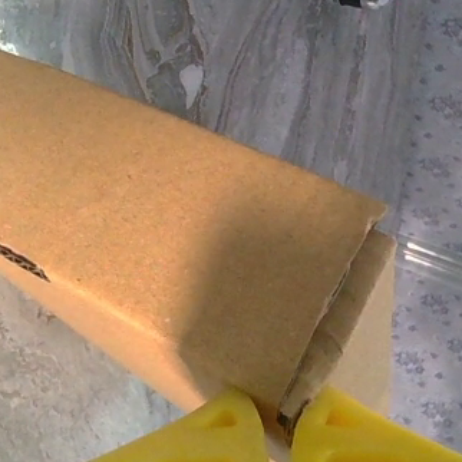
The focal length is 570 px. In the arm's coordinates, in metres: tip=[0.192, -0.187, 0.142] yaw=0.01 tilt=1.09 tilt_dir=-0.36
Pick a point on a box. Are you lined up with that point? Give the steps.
Box: pixel (218, 266)
Where the gripper would land if lowered vertically: (150, 359)
Gap right in the picture ≈ 0.013 m
Gap up in the picture ≈ 0.017 m
Picture right, in the arm's axes = (cos(yaw), sin(yaw)) = (cos(0.01), sin(0.01)) = (1.000, 0.010)
Picture up, in the arm's axes = (-sin(yaw), cos(yaw)) = (-0.010, 1.000)
Move = gap right * picture right + gap up * picture up = 0.013 * (1.000, 0.010) + 0.017 * (-0.010, 1.000) = (0.013, 0.017) m
Target = tip + move = (0.192, -0.187) + (0.013, 0.017) = (0.205, -0.170) m
Distance to move = sqrt(0.013^2 + 0.017^2) = 0.021 m
Lined up (within 0.02 m)? 0.021 >= 0.02, so no
